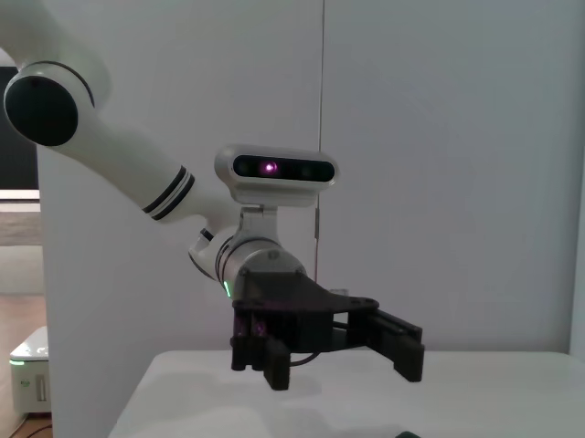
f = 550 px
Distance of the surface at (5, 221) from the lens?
Roughly 422.5 centimetres.
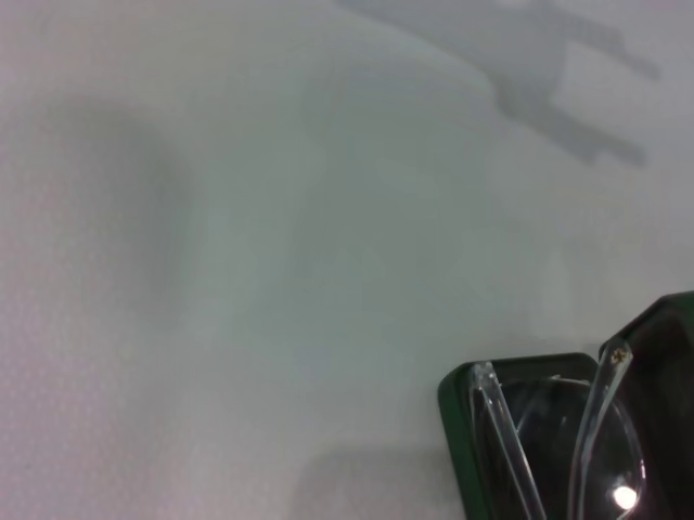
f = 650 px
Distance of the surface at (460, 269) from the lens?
Roughly 27.5 centimetres.
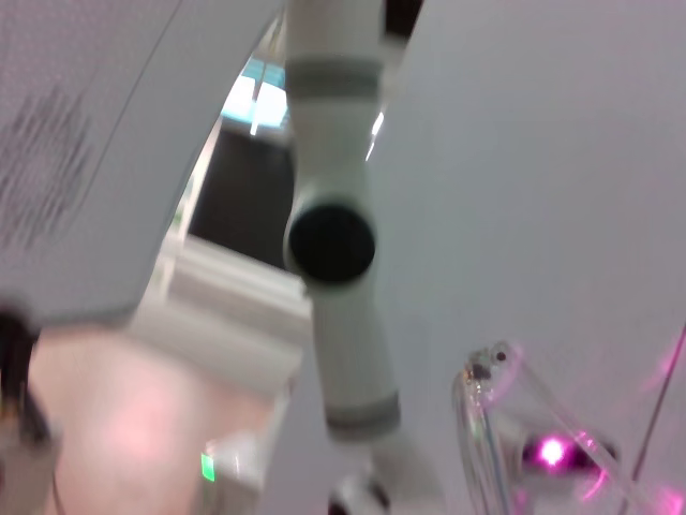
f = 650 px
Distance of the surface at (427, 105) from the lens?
Roughly 76.4 centimetres.
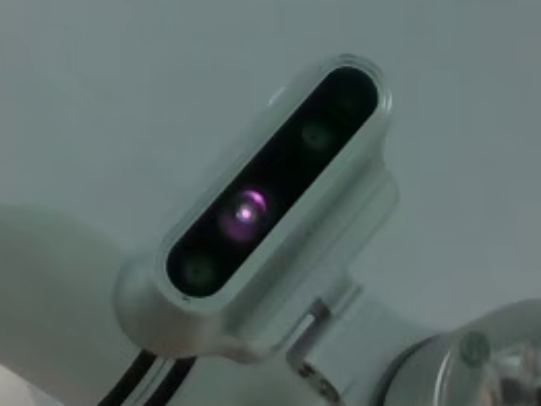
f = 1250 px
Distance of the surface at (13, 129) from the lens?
Roughly 72.1 centimetres.
